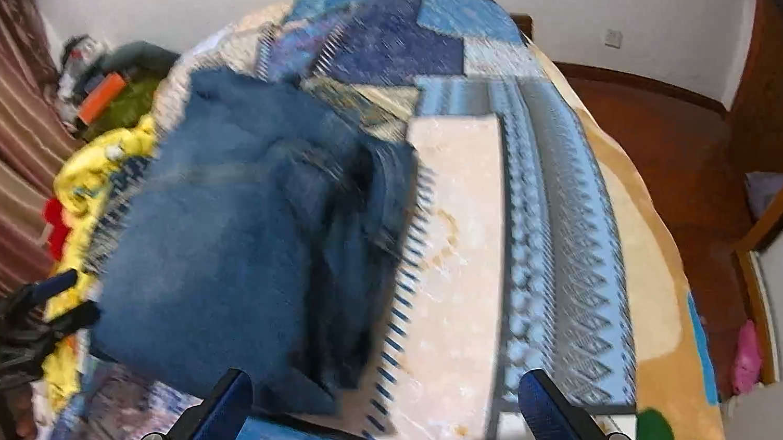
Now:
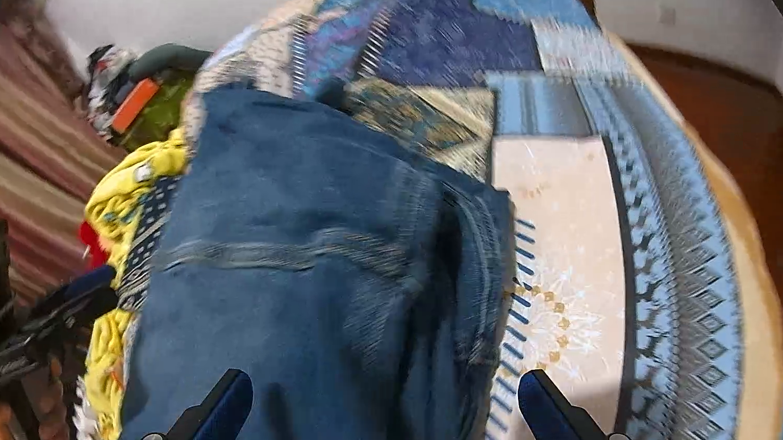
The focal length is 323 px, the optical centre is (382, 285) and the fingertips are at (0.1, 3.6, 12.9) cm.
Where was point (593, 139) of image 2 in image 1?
[489, 115]
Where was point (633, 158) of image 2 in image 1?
[521, 127]
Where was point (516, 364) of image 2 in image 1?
[417, 260]
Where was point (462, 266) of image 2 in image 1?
[373, 187]
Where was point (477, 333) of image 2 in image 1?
[380, 224]
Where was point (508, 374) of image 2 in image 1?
[409, 267]
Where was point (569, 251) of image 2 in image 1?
[460, 186]
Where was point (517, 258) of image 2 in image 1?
[418, 190]
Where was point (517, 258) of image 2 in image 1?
[418, 191]
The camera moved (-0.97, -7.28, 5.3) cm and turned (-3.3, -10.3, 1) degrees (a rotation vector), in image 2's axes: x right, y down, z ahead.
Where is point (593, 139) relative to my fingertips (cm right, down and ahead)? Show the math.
In image 1: (489, 115)
Lens distortion: significant, but it mostly cancels in the depth
With the camera's turn undone = (489, 115) rotated by (3.3, 10.3, -1) degrees = (560, 72)
Shift in y = 72 - 139 = -67 px
Pixels from centre = 72 - 285 = -213 px
Depth = (focal length · move down - pixels from centre · move ahead) / shift = (323 · (-7.28) - (-213) · 5.3) / (-67) = (-2351.44 - (-1128.9)) / (-67) = -1222.54 / (-67) = 18.2 cm
Right of the camera ≈ 15.5 cm
Down from the camera ≈ -10.8 cm
Offset = (right, down, depth) - fingertips = (15.5, -10.8, 18.2) - (0.1, 3.6, 12.9) = (15.4, -14.4, 5.3) cm
Would the fingertips close on that exact spot? no
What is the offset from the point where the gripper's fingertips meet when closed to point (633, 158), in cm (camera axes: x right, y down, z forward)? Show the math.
In image 1: (521, 127)
Lens distortion: significant, but it mostly cancels in the depth
With the camera's turn undone = (521, 127) rotated by (3.3, 10.3, -1) degrees = (599, 82)
Shift in y = 82 - 158 = -76 px
Pixels from centre = 82 - 285 = -203 px
Depth = (focal length · move down - pixels from centre · move ahead) / shift = (323 · (-7.28) - (-203) · 5.3) / (-76) = (-2351.44 - (-1075.9)) / (-76) = -1275.54 / (-76) = 16.8 cm
Right of the camera ≈ 18.4 cm
Down from the camera ≈ -9.4 cm
Offset = (right, down, depth) - fingertips = (18.4, -9.4, 16.8) - (0.1, 3.6, 12.9) = (18.3, -13.0, 3.9) cm
Would the fingertips close on that exact spot? no
